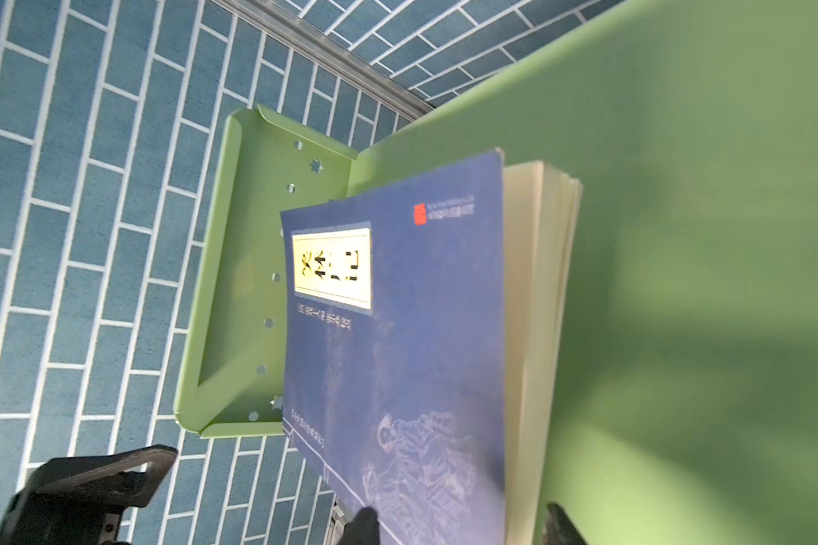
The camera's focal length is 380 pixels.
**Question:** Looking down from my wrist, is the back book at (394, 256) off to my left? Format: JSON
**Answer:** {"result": true}

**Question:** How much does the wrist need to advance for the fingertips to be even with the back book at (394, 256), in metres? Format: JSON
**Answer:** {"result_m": 0.065}

